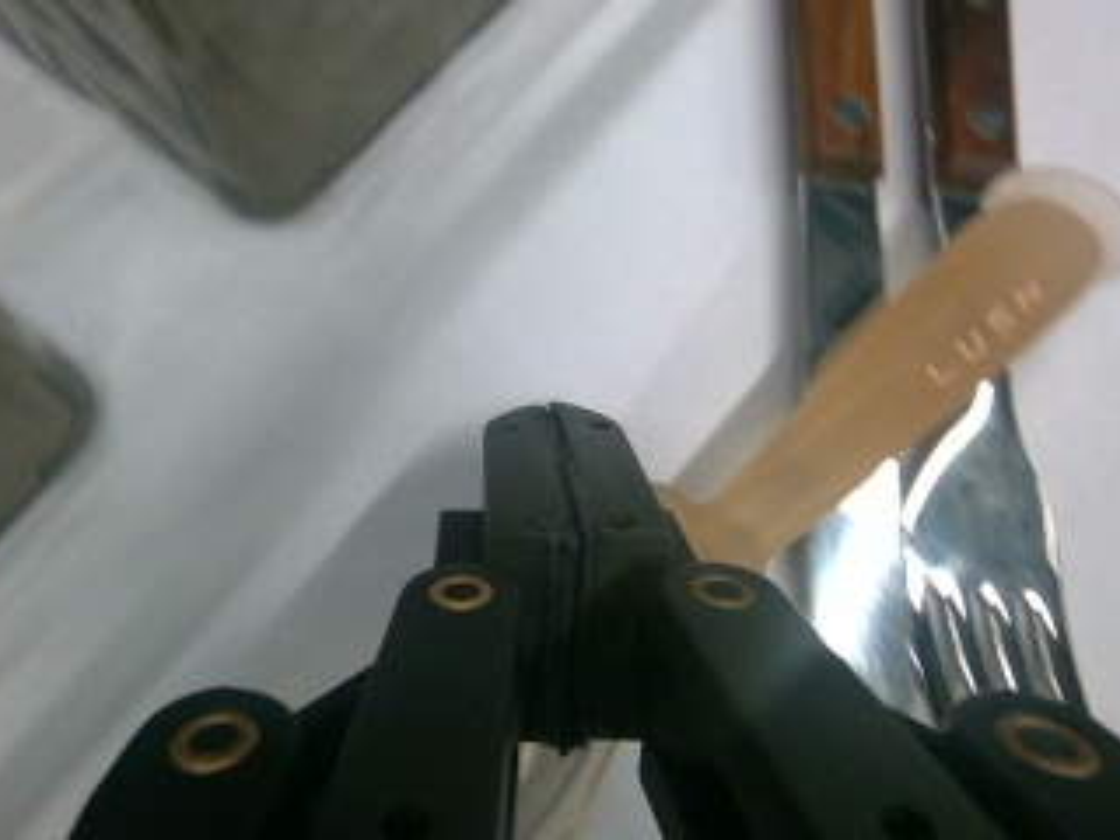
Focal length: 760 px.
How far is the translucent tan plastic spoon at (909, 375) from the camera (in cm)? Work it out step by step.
True span ≈ 1.6 cm
Edge pixels: (861, 319), (947, 420)
Span in pixels = √((947 − 861)² + (420 − 319)²) = 133 px
Depth = focal length × true span ÷ span in pixels = 760 × 1.6 ÷ 133 = 9.1 cm
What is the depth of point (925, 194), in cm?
12.8
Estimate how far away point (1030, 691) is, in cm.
10.5
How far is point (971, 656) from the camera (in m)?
0.106
